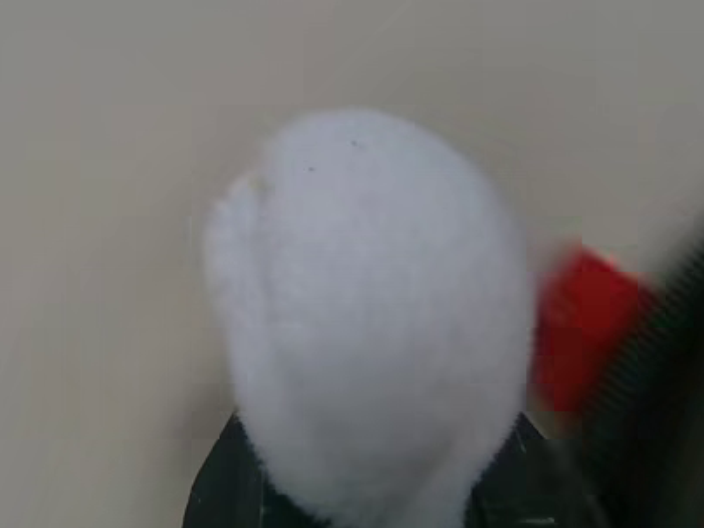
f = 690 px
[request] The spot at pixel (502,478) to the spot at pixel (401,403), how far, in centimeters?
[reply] About 1.2 cm apart.
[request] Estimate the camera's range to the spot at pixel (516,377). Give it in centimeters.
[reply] About 6.8 cm.
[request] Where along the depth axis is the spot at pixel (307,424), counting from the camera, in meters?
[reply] Estimated at 0.062 m.
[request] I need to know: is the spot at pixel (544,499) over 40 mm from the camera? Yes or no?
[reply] yes
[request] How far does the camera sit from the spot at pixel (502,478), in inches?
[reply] That's 2.5 in.
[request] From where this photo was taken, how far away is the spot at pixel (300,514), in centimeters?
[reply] Looks like 5.9 cm.
